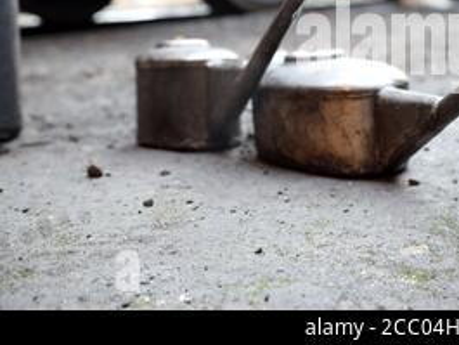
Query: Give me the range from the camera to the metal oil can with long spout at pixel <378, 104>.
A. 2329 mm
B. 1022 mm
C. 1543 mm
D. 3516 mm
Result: B.
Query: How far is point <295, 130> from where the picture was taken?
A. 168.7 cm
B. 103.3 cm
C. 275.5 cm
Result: B.
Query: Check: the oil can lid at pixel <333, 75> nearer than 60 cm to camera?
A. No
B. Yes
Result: A.
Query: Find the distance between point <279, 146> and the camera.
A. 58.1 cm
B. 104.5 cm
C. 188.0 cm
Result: B.
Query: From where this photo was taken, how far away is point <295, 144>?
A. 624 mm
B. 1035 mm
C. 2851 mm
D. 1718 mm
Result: B.
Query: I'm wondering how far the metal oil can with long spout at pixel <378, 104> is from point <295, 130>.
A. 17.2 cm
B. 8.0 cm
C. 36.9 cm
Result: B.
